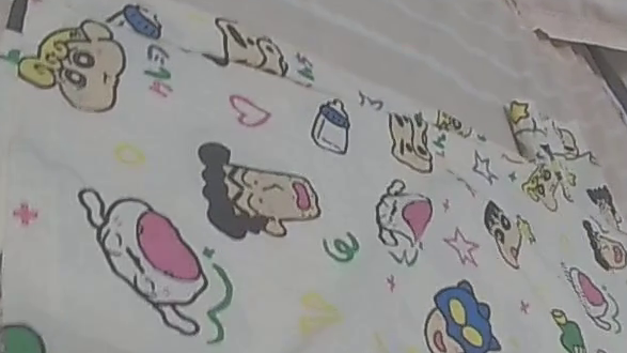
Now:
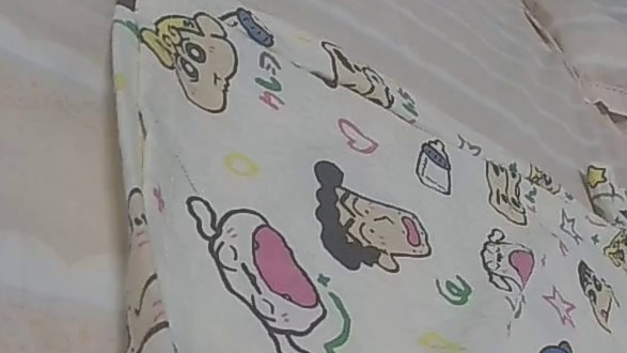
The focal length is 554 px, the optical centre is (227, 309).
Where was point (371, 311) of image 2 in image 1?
[254, 276]
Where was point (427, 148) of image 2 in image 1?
[325, 109]
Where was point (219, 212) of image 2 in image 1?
[107, 201]
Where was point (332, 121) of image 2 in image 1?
[223, 99]
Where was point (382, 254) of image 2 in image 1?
[270, 220]
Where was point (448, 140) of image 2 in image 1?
[348, 99]
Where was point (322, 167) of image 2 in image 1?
[206, 149]
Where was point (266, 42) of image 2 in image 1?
[154, 34]
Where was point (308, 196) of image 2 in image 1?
[193, 177]
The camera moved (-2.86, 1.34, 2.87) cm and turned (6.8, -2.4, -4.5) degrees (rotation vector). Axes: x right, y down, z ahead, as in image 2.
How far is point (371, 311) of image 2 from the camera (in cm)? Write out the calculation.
In image 1: (254, 276)
Lens distortion: small
With the camera's turn undone = (254, 276) rotated by (-6.8, 2.4, 4.5) degrees = (277, 345)
Shift in x = 277 − 371 = -94 px
Pixels from centre = 277 − 227 = 50 px
Depth = (focal length × move right − pixels from centre × move ahead) / shift = (554 × (-2.86) − 50 × 2.87) / (-94) = (-1584.44 − 143.5) / (-94) = -1727.94 / (-94) = 18.4 cm
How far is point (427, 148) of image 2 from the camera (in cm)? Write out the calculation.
In image 1: (325, 109)
Lens distortion: too large to triangulate
Depth by eye ≈ 25.9 cm
